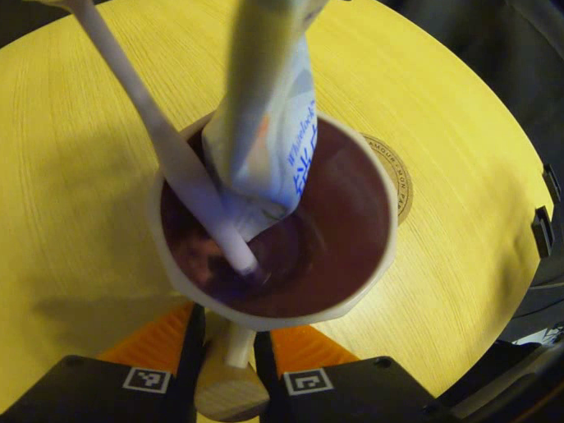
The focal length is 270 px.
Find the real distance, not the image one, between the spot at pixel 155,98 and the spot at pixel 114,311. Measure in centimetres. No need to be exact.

About 18 cm

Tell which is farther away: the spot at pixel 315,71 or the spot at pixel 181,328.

The spot at pixel 315,71

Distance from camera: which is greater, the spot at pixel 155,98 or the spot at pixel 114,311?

The spot at pixel 155,98

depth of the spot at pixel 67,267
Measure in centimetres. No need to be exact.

About 13 cm

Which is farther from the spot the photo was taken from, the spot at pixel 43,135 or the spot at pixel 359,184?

The spot at pixel 43,135

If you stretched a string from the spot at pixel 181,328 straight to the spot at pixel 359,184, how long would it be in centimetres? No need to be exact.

About 11 cm

